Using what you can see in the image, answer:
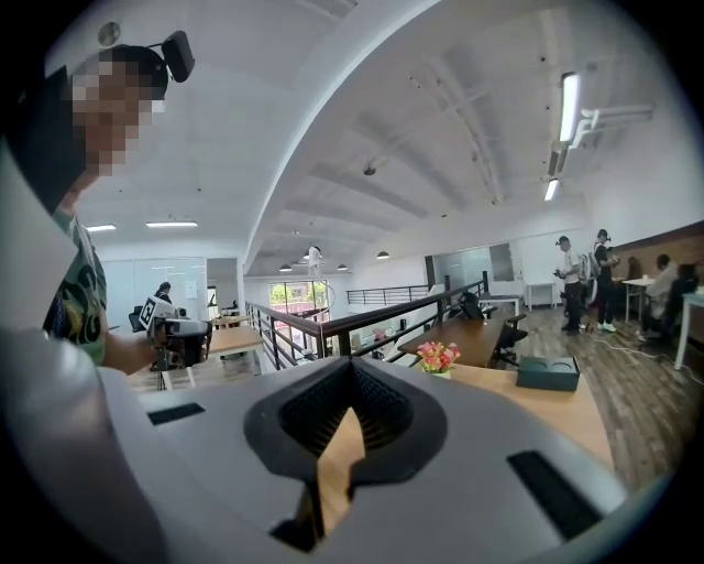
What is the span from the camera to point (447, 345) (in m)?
1.027

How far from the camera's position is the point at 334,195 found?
160.51 inches

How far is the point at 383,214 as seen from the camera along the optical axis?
554.6cm

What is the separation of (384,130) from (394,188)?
201.8 cm

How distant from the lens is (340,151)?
259.5 centimetres

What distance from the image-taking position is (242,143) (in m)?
1.992

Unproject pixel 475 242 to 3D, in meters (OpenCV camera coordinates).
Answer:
(4.315, -1.238, 5.019)

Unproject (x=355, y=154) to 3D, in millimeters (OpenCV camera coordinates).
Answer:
(50, -2316, 2706)

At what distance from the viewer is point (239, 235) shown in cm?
427.5

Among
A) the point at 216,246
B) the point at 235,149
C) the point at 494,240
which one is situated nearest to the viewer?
the point at 235,149

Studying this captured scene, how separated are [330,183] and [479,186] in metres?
3.970

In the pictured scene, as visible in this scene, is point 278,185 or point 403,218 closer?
point 278,185

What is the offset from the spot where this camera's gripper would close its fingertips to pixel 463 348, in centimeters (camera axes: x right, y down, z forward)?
(71.7, 40.1, 80.0)

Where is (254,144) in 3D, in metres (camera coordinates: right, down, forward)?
(-1.636, -2.212, 2.077)

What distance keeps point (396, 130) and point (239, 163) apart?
2.871m

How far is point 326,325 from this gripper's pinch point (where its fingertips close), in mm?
789

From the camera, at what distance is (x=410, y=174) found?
3.425 metres

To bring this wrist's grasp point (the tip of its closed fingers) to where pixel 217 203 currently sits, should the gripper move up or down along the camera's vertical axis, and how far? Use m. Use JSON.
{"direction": "up", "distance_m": 1.986}

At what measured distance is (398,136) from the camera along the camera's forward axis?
2247 mm

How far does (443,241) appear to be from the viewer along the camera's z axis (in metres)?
5.880

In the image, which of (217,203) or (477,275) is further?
(477,275)

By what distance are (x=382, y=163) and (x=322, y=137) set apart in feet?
7.121

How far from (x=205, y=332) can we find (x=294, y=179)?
1385 millimetres

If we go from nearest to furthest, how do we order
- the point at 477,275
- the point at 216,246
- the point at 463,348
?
the point at 463,348 < the point at 216,246 < the point at 477,275

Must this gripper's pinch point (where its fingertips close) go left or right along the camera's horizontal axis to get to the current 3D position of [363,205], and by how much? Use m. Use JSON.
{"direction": "right", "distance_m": 0.323}

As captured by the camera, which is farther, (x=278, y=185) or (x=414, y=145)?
(x=414, y=145)

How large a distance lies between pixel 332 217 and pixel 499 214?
5538 millimetres
